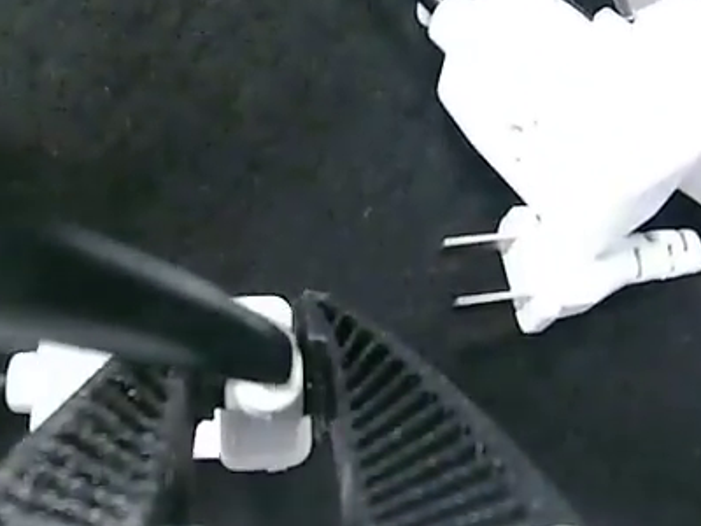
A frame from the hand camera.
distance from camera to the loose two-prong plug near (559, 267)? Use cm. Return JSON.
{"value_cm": 15.9}

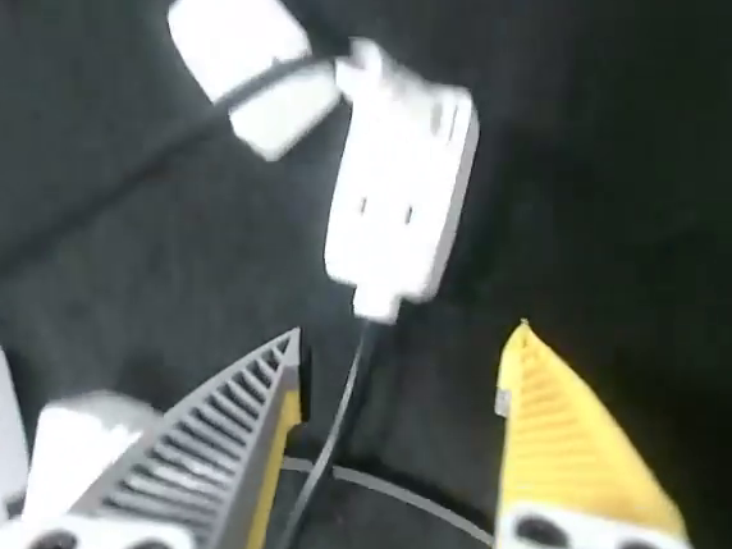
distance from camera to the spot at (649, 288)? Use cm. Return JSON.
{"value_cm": 14.5}

